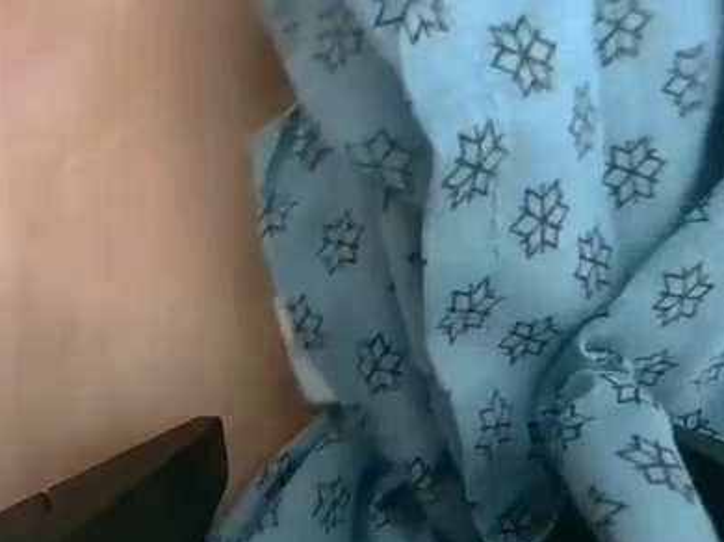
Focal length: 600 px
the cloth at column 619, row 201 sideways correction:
right by 2.8 cm
